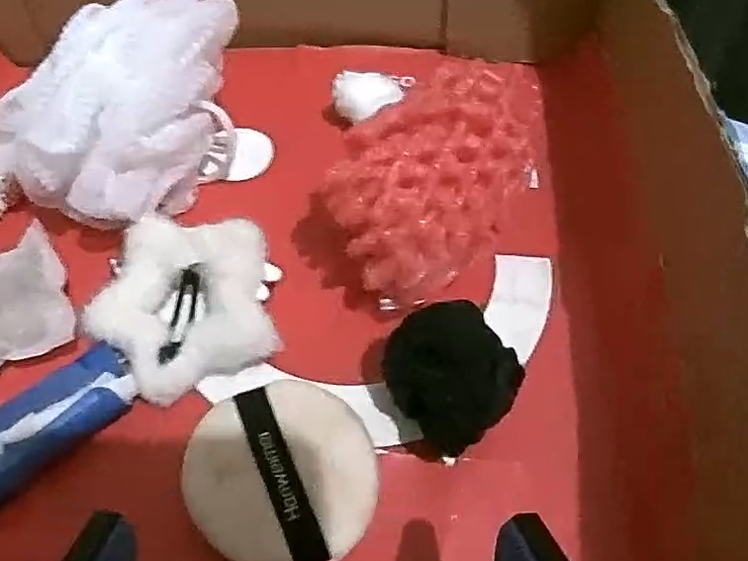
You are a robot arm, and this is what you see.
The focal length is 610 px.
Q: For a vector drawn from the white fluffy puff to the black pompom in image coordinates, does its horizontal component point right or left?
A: right
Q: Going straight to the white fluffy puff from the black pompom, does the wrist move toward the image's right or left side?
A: left
